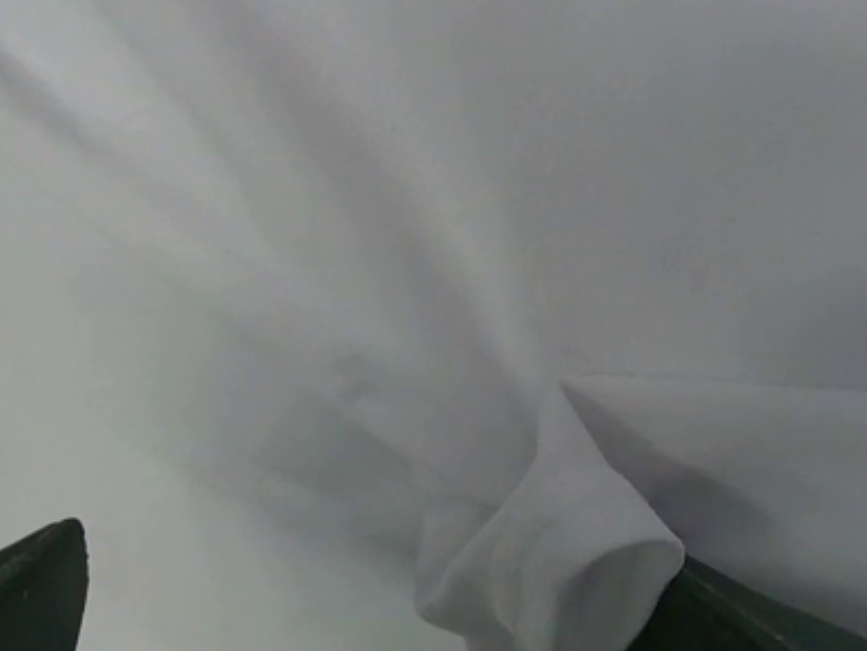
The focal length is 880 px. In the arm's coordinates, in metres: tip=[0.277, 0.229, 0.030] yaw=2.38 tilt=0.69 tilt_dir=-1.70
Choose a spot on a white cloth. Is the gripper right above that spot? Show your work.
White cloth: at (201, 224)
Spot straight below the gripper: (391, 495)
Gap right in the image ≈ -0.038 m
Gap up in the image ≈ 0.049 m
Image right, in the arm's axes = (cos(yaw), sin(yaw)) = (cos(2.38), sin(2.38)) = (-0.724, 0.690)
Image up, in the arm's axes = (-sin(yaw), cos(yaw)) = (-0.690, -0.724)
Move = gap right × image right + gap up × image up = -0.038 × (-0.724, 0.690) + 0.049 × (-0.690, -0.724) = (-0.006, -0.062) m
Goal = tip + move = (0.277, 0.229) + (-0.006, -0.062) = (0.271, 0.167) m
Length of the move = √((-0.006)² + (-0.062)²) = 0.062 m
Lined up (within 0.02 m)? 0.062 ≥ 0.02, so no
